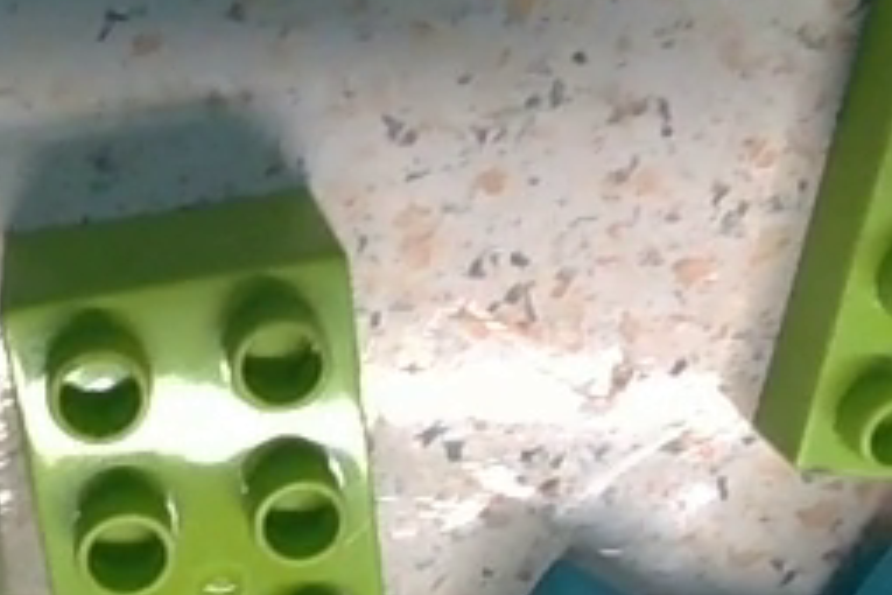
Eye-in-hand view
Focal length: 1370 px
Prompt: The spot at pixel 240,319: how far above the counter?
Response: 0.020 m

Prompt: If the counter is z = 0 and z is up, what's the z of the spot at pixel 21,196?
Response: 0.000 m

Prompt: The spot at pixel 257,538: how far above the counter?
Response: 0.023 m

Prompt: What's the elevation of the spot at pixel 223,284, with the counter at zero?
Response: 0.019 m

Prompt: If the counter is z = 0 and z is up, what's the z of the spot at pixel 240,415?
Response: 0.019 m

